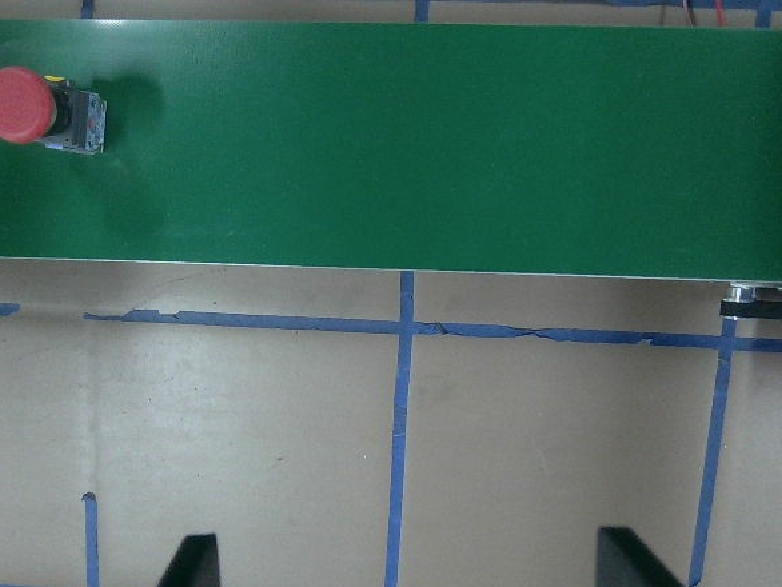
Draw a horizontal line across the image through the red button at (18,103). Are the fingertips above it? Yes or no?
No.

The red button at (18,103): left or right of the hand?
Left.

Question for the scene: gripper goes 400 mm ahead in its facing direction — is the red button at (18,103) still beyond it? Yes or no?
No.

